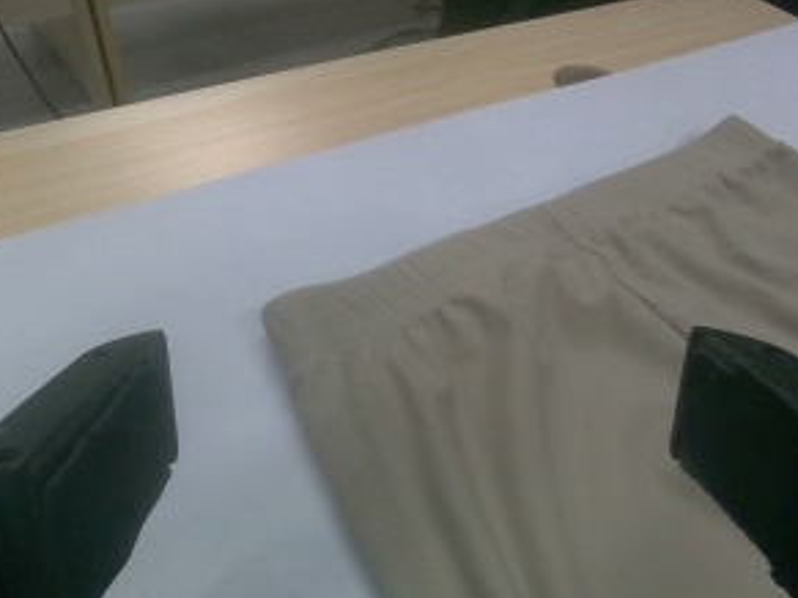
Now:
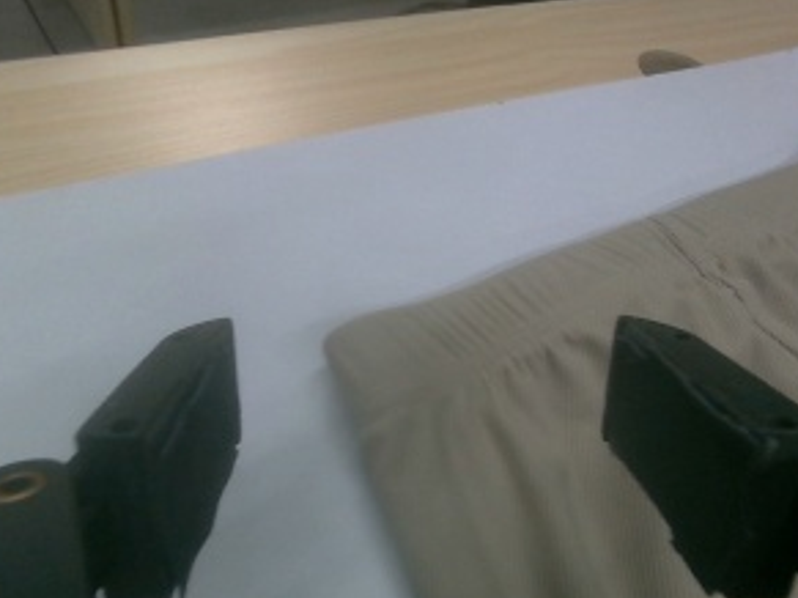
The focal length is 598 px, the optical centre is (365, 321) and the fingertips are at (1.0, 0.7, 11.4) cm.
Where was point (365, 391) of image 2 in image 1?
[290, 346]
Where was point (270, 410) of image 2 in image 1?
[224, 374]
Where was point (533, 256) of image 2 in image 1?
[434, 241]
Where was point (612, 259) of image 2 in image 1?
[498, 238]
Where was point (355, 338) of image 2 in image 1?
[283, 309]
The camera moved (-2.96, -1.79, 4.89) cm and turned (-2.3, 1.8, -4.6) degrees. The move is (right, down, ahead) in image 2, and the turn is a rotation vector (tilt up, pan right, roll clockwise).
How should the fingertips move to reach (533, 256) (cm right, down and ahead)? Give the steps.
Match in image 1: (434, 241)
Lens distortion: small
Without the rotation = (434, 241) rotated by (2.3, -1.8, 4.6) degrees = (423, 222)
Shift in x = 423 - 533 = -110 px
Pixels from centre = 423 - 365 = 58 px
Depth = (focal length * move right - pixels from centre * move ahead) / shift = (598 * (-2.96) - 58 * 4.89) / (-110) = (-1770.08 - 283.62) / (-110) = -2053.7 / (-110) = 18.7 cm
Right of the camera = (x - centre x) * depth / focal length = (533 - 365) * 18.7 / 598 = 5.3 cm
Down from the camera = (y - centre y) * depth / focal length = (256 - 321) * 18.7 / 598 = -2.0 cm
From the fingertips = (right, down, depth) - fingertips = (5.3, -2.0, 18.7) - (1.0, 0.7, 11.4) = (4.3, -2.7, 7.3) cm
If I closed now, would that point be between the fingertips? no
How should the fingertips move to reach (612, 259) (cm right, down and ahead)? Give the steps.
Match in image 1: (498, 238)
Lens distortion: small
Without the rotation = (498, 238) rotated by (2.3, -1.8, 4.6) degrees = (486, 224)
Shift in x = 486 - 612 = -126 px
Pixels from centre = 486 - 365 = 121 px
Depth = (focal length * move right - pixels from centre * move ahead) / shift = (598 * (-2.96) - 121 * 4.89) / (-126) = (-1770.08 - 591.69) / (-126) = -2361.77 / (-126) = 18.7 cm
Right of the camera = (x - centre x) * depth / focal length = (612 - 365) * 18.7 / 598 = 7.7 cm
Down from the camera = (y - centre y) * depth / focal length = (259 - 321) * 18.7 / 598 = -1.9 cm
From the fingertips = (right, down, depth) - fingertips = (7.7, -1.9, 18.7) - (1.0, 0.7, 11.4) = (6.7, -2.6, 7.3) cm
If I closed now, would that point be between the fingertips? no
